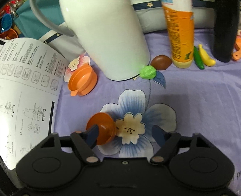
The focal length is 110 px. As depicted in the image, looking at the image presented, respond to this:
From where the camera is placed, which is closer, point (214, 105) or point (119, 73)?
point (214, 105)

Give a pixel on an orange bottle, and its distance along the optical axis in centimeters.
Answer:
(180, 33), 15.2 centimeters

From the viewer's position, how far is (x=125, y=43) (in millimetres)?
200

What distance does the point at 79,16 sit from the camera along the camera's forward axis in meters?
0.13

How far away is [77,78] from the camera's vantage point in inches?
13.40

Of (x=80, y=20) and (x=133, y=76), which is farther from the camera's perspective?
(x=133, y=76)

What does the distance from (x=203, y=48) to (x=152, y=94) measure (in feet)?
0.67

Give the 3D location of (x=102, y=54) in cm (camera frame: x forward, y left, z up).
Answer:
(21.5, 4.5, 9.3)

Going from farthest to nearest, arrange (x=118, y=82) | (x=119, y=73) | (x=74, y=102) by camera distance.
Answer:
(x=74, y=102)
(x=118, y=82)
(x=119, y=73)

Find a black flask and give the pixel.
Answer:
(224, 30)

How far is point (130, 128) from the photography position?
0.22 metres

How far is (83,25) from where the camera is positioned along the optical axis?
14.9 cm

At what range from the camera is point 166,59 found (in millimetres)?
236

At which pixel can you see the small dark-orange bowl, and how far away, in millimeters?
(101, 128), 225 millimeters

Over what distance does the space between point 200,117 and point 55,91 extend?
1.465 ft

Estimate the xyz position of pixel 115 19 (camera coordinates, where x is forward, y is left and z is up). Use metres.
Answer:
(0.154, 0.016, 0.136)

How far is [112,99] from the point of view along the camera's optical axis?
0.876 ft

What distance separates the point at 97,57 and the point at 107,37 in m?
0.06

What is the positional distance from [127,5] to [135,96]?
19.3cm

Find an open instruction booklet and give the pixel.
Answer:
(22,84)

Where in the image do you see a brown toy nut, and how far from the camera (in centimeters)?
(161, 62), 23.9 centimeters

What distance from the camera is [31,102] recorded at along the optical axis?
0.28m

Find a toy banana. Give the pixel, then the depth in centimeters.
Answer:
[205, 56], 20.0 centimeters
